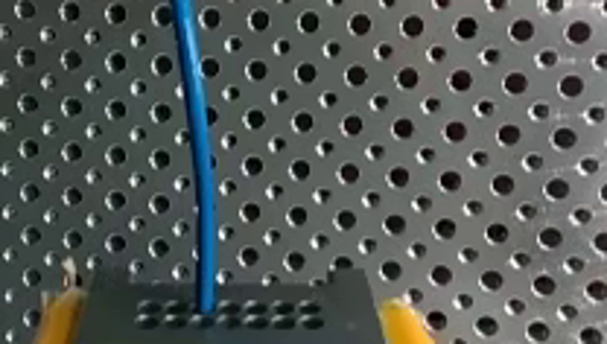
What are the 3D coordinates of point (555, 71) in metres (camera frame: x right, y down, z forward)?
(0.095, -0.038, 0.347)

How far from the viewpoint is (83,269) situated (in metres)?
0.39

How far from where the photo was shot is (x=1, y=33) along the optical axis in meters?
0.37

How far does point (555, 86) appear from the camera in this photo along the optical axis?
348 millimetres

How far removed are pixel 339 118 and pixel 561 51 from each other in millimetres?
87

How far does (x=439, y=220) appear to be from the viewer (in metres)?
0.36

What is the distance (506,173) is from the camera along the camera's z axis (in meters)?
0.36

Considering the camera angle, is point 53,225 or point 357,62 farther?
point 53,225

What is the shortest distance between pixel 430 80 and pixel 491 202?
0.181 ft

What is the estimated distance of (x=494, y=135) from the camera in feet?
1.16

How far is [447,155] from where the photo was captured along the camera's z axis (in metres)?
0.36

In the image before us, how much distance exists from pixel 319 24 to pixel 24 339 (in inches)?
7.80

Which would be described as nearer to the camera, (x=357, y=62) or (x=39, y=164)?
(x=357, y=62)

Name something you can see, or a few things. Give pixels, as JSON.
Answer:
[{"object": "blue cable", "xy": [185, 45]}, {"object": "connector", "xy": [229, 333]}]

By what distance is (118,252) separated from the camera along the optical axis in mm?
383

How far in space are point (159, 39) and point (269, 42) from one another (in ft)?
0.15

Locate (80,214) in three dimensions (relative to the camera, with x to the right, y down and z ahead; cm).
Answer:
(-9.9, 1.9, 38.1)
